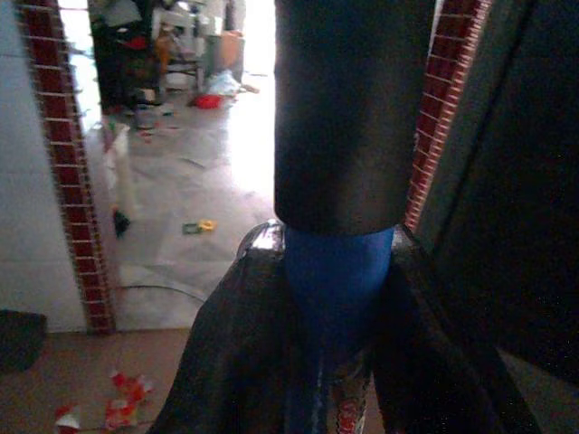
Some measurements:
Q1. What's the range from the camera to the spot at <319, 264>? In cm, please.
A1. 6.4 cm or so.

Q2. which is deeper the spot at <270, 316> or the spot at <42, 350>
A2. That's the spot at <42, 350>.

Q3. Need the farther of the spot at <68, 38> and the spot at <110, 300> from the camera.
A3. I'd go with the spot at <110, 300>.

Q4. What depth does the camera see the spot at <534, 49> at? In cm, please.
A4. Close to 87.7 cm.

